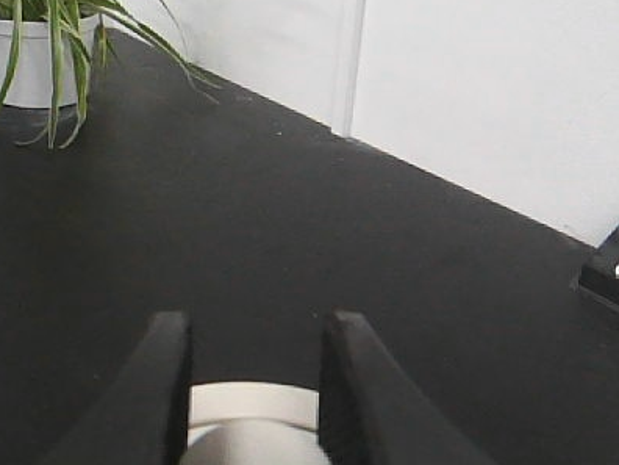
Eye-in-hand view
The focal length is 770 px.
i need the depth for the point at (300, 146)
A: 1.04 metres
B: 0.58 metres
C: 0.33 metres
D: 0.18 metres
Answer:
A
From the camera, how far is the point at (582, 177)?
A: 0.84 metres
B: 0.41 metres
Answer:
A
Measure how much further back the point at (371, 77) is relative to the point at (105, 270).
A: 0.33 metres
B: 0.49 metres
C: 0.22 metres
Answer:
A
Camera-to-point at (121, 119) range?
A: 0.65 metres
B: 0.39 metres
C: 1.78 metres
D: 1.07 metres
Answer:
D
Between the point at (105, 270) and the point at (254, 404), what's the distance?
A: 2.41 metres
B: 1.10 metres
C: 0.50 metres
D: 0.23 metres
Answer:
C
